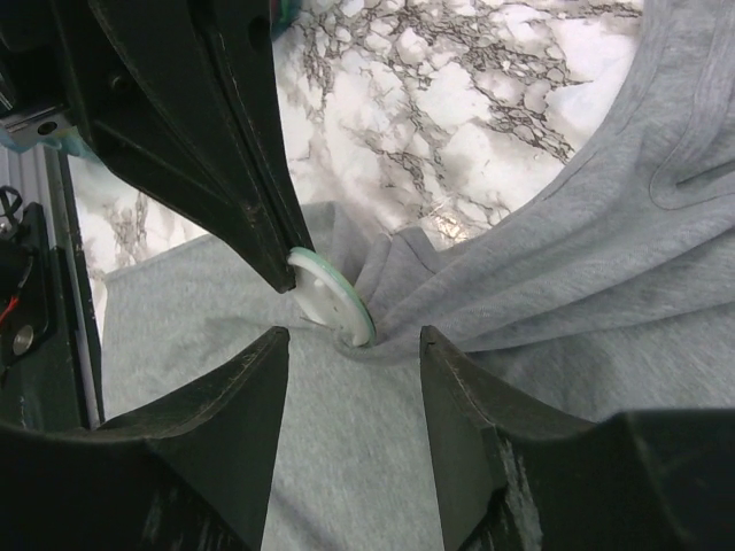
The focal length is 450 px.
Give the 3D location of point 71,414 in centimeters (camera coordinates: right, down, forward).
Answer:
(-25.7, 11.8, 38.3)

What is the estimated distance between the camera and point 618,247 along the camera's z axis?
0.654ft

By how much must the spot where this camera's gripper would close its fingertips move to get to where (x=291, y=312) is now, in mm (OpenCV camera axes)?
(-48, 4, 158)

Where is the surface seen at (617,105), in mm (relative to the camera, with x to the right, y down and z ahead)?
(133, -94, 241)

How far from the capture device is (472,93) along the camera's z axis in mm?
309

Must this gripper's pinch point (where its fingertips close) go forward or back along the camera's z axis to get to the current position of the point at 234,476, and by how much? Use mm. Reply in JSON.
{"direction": "back", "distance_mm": 60}

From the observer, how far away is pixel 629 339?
0.21 metres

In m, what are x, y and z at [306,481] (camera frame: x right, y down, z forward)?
(-0.038, 0.121, 0.266)

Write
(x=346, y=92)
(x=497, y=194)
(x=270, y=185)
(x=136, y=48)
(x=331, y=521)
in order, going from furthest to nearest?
(x=346, y=92) > (x=497, y=194) > (x=331, y=521) > (x=270, y=185) > (x=136, y=48)

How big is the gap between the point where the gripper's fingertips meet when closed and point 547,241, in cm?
10.5

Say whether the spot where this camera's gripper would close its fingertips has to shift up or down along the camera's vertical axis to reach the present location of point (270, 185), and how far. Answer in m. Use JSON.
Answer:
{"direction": "up", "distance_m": 0.048}

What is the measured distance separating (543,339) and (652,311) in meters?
0.05

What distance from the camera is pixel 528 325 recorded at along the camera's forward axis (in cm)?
21.8

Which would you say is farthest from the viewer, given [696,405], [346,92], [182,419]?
[346,92]

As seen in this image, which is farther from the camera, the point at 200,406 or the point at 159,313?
the point at 159,313

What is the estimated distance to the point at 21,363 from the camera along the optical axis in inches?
17.33

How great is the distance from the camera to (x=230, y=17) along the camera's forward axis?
0.366ft

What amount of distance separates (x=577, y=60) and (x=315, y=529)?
1.065 feet

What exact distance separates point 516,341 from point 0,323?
52.5 centimetres

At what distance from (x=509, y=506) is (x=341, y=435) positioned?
0.718ft

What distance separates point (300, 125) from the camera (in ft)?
1.24

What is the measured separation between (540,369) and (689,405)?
0.209 ft

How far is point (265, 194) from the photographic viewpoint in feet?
0.46

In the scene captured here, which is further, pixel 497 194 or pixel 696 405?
pixel 497 194

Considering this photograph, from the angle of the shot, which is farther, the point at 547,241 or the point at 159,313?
the point at 159,313

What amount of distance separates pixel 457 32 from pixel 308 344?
9.96 inches

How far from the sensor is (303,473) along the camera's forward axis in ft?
0.88
